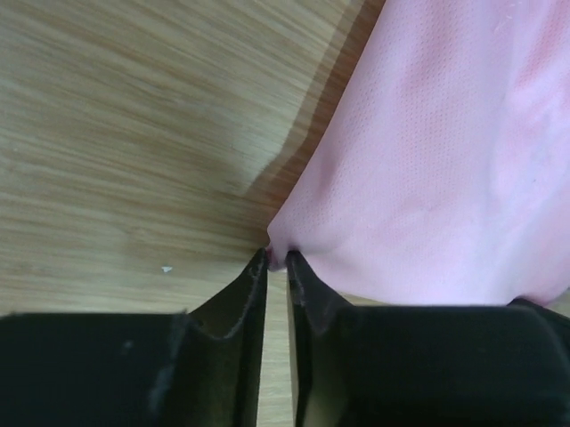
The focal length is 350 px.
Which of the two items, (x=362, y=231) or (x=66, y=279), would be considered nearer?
(x=66, y=279)

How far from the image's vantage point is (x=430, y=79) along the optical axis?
0.131 m

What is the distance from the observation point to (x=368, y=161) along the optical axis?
13.9cm

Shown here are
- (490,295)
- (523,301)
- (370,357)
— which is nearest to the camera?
(370,357)

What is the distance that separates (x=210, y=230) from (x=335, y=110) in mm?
66

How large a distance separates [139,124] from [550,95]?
0.568ft

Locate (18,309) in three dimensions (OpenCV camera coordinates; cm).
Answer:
(-9.4, 3.3, 12.2)

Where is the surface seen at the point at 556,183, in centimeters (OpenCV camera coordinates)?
(14.8, -1.7, 19.0)

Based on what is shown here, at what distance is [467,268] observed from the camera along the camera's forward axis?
0.194 m

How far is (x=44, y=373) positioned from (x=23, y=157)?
94 mm

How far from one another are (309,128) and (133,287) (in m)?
0.091

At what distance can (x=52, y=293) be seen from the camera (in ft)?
0.407

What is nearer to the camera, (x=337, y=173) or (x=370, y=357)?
(x=370, y=357)

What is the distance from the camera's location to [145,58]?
10.0 centimetres

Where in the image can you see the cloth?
[445,151]

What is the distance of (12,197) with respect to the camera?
0.104m

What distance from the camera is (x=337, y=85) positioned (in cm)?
12.6

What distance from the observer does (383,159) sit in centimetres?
14.1
